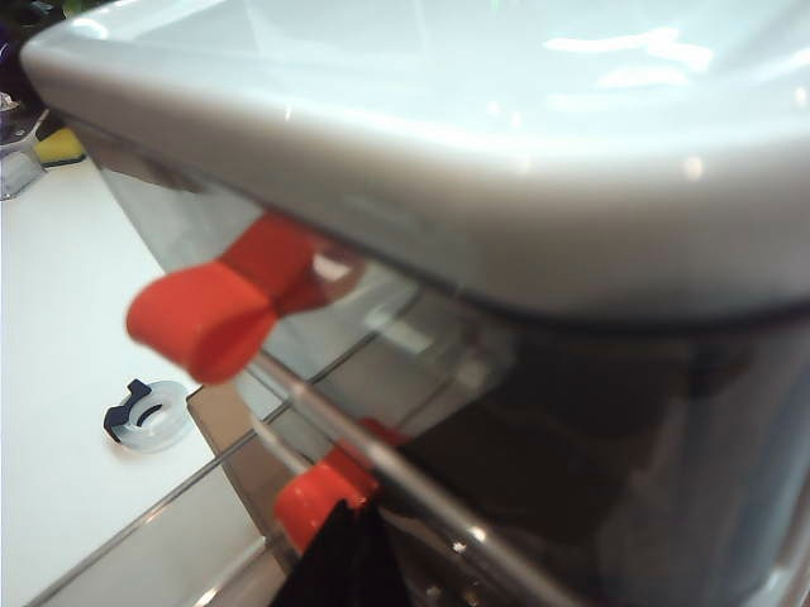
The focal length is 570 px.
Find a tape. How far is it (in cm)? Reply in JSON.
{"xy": [151, 415], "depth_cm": 38.2}
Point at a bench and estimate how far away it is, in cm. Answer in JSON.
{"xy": [76, 316], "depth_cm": 50.2}
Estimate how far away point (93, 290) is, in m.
0.532
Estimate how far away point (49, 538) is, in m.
0.326
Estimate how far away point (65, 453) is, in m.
0.376
